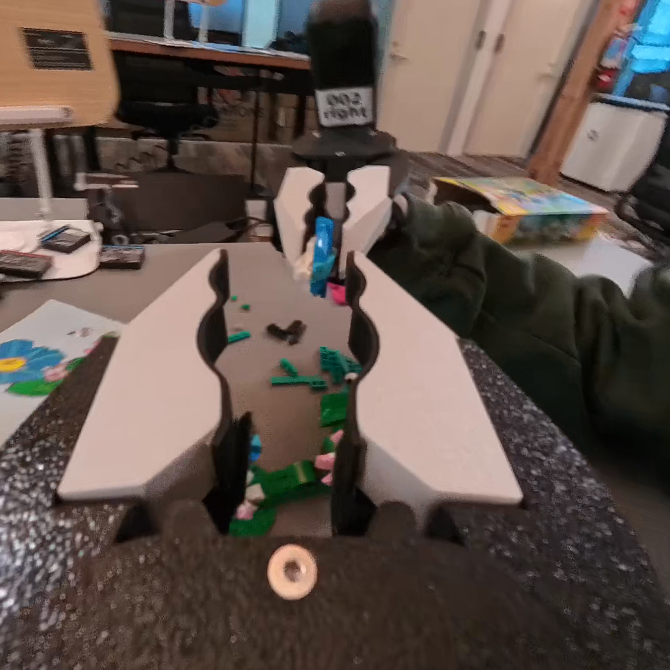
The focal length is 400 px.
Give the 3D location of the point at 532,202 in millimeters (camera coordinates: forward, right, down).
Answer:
(761, 355, -249)

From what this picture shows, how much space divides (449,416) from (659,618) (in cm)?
3.4

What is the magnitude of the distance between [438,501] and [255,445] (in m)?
0.260

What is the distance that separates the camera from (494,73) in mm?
4276

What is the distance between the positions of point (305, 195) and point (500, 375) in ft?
0.580

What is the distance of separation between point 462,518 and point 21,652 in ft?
0.188

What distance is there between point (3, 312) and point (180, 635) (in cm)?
45.6

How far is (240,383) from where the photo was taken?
1.179 feet

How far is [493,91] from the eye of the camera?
4.398 metres

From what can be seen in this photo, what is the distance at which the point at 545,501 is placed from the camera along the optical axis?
0.069 meters

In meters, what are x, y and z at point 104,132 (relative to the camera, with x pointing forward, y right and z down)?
(3.194, -2.076, -1.822)

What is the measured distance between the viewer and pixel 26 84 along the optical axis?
14.75 inches

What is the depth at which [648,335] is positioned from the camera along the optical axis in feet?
1.076

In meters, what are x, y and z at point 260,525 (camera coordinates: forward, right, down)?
(0.263, -0.050, 0.119)

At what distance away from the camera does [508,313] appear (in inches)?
14.29

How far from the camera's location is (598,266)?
0.726 m

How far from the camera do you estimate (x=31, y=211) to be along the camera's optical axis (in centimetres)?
53.8

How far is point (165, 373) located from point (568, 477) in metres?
0.075
